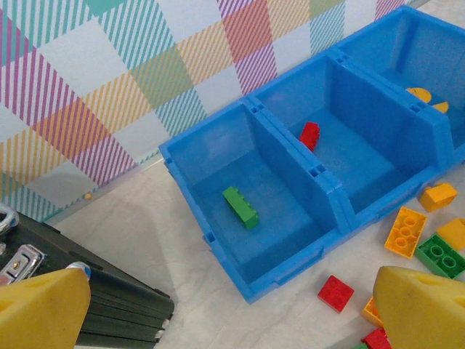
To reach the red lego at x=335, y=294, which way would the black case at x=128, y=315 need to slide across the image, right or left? right
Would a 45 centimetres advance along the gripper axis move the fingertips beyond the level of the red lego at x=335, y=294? yes
